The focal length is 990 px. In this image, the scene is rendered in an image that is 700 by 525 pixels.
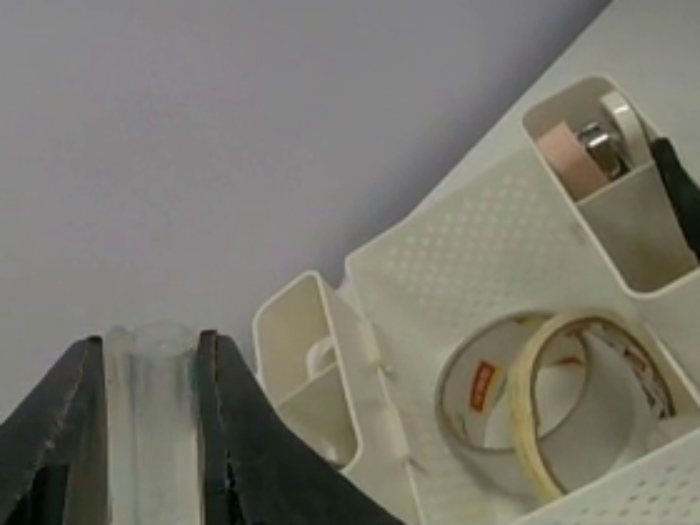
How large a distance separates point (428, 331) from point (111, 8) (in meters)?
0.271

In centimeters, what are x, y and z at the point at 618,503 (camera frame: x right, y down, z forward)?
(10.1, 9.2, 40.0)

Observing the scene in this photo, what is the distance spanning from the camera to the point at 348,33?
0.667 m

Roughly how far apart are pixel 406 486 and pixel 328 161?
1.012 feet

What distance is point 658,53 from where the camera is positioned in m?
0.675

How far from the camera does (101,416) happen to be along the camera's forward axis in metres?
0.119

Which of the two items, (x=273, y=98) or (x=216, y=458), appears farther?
(x=273, y=98)

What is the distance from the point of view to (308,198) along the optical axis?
2.293 feet

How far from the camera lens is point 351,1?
659 millimetres

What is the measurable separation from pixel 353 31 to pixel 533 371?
0.964 ft

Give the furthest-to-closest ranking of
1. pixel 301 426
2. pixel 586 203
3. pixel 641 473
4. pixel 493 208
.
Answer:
pixel 493 208 → pixel 301 426 → pixel 586 203 → pixel 641 473

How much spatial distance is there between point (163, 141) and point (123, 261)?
85mm

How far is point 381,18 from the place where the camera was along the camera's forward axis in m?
0.674

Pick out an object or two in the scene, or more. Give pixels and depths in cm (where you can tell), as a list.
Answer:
- clear cap (156, 453)
- white compartmented box (458, 251): 56.9 cm

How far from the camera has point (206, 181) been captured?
65.5 cm

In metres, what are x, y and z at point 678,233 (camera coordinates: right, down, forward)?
(0.138, -0.013, 0.450)

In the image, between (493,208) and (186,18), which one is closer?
(493,208)

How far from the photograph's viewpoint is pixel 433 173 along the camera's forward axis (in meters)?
0.742
